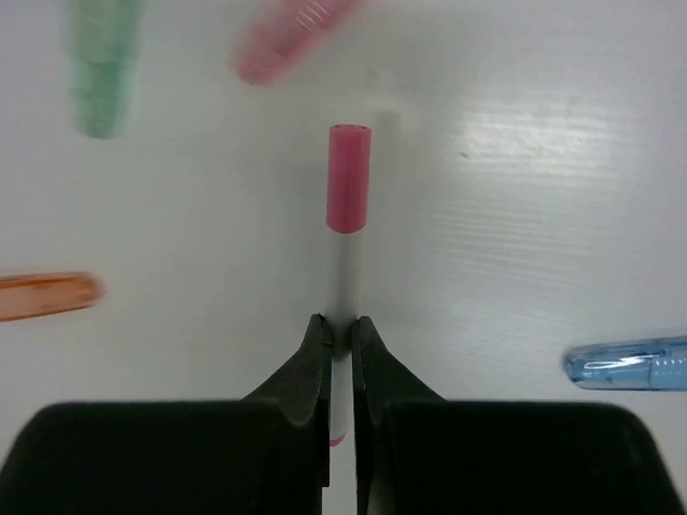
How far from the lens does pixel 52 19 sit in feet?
0.707

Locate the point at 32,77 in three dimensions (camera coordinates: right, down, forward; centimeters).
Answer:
(-17.3, -10.1, 22.7)

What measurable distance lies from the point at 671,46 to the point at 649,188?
0.060m

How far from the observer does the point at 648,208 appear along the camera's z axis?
19.9cm

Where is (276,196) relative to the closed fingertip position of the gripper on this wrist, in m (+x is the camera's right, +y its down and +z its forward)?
(-0.037, -0.057, 0.078)

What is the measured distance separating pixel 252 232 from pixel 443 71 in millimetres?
128

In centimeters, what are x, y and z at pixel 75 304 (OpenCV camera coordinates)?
(-17.4, 2.6, 26.4)

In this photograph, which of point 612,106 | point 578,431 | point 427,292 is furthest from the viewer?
point 427,292

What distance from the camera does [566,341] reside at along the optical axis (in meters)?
0.227

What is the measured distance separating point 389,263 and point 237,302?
0.308ft

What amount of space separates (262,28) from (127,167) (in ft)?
0.354

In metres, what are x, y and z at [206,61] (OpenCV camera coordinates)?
(-0.072, -0.101, 0.210)

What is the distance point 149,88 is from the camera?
0.716ft

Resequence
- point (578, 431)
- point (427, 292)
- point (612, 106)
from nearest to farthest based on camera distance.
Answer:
1. point (578, 431)
2. point (612, 106)
3. point (427, 292)

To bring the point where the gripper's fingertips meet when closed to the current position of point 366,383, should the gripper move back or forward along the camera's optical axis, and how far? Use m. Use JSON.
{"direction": "back", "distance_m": 0.061}

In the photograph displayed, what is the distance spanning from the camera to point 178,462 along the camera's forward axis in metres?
0.031

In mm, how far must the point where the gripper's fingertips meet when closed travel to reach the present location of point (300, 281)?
96

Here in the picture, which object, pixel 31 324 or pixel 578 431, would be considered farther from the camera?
pixel 31 324

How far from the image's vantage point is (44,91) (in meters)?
0.229

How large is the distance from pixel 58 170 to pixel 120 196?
0.133ft

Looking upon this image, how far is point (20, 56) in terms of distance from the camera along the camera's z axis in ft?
0.736

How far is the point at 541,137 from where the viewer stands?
0.197 metres

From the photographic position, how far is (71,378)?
29.4cm

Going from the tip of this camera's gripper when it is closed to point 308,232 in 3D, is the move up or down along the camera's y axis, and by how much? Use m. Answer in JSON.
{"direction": "up", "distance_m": 0.038}

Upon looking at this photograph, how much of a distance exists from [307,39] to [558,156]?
130mm

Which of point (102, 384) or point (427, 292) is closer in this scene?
point (427, 292)

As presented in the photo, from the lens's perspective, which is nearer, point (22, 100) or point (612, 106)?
point (612, 106)
